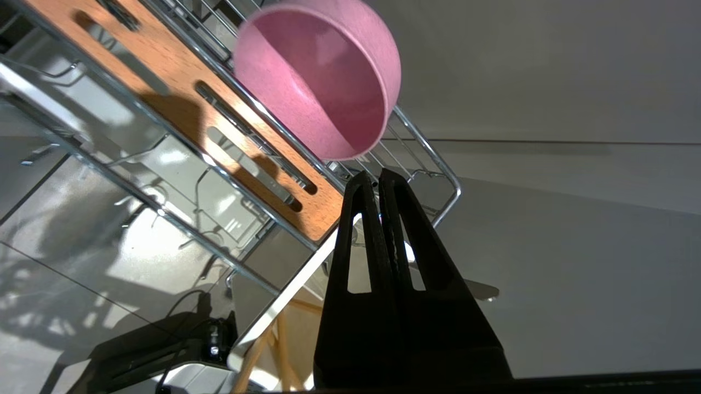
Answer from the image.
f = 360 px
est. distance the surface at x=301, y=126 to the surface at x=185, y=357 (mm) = 493
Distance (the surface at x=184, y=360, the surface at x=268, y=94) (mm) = 497
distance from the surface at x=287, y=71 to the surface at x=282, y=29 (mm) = 38
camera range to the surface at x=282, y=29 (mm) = 288
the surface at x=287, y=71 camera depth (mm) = 319
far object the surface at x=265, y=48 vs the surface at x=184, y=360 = surface at x=184, y=360
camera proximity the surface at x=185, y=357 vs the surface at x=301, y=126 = surface at x=301, y=126
